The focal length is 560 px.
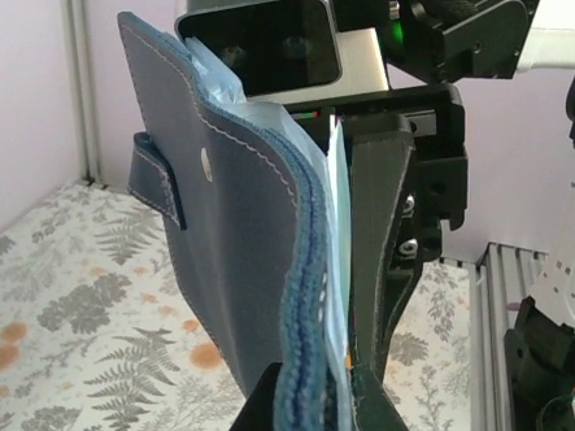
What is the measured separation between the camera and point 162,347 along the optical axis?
0.700m

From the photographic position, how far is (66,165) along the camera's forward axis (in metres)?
0.995

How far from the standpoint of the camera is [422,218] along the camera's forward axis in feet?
0.695

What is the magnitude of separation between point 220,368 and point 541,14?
0.531 m

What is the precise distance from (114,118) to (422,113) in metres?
0.884

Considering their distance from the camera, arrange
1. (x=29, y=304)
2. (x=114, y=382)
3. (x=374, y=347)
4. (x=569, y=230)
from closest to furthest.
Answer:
(x=374, y=347) → (x=569, y=230) → (x=114, y=382) → (x=29, y=304)

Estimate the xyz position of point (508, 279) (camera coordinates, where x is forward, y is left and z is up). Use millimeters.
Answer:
(857, -341, -99)

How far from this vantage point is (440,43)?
0.833 feet

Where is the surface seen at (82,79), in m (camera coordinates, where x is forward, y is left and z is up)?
(0.952, 0.345, 0.229)

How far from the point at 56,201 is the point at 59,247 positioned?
0.427 ft

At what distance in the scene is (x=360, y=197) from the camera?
0.562 feet

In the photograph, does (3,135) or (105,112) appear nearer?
(3,135)

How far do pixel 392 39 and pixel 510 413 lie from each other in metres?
0.531

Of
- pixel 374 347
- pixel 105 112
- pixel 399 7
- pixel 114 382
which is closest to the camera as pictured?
pixel 374 347

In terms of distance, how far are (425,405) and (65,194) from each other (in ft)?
2.209

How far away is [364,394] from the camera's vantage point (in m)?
0.079

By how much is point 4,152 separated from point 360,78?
781 millimetres

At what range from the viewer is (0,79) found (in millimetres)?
790

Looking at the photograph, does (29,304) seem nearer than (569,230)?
No

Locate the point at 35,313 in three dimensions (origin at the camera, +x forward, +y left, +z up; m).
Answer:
(0.732, 0.320, -0.124)

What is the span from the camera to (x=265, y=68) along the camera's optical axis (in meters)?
0.170

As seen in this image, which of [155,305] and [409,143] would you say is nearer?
[409,143]

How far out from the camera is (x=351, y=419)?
72mm
